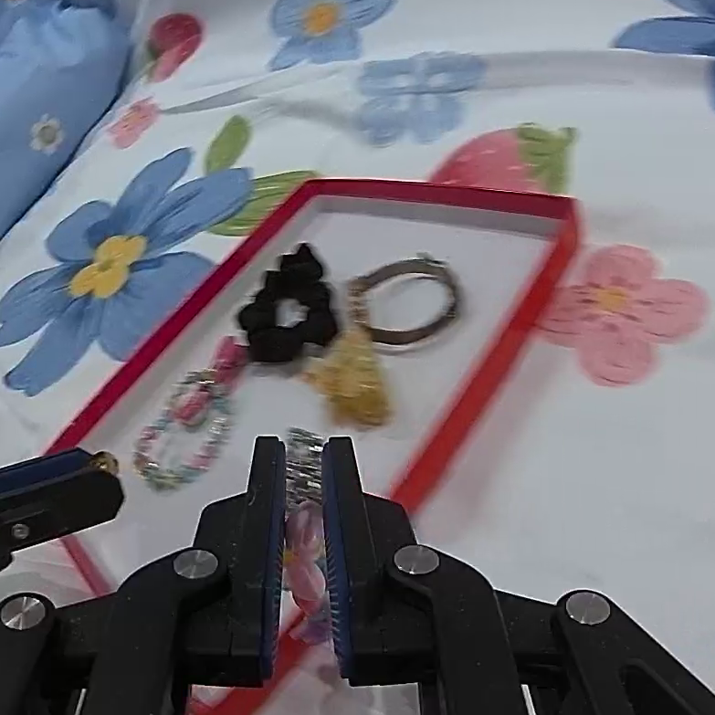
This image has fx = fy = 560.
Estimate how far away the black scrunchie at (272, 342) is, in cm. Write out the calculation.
Actual span ≈ 5.8 cm
Edges: (239, 323), (331, 290)
Apparent span = √((331 − 239)² + (323 − 290)²) = 98 px
Distance from the camera = focal length × actual span / apparent span = 560 × 5.8 / 98 = 33.1 cm
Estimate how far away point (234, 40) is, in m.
0.586
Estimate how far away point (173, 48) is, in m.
0.657
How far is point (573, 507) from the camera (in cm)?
18.4
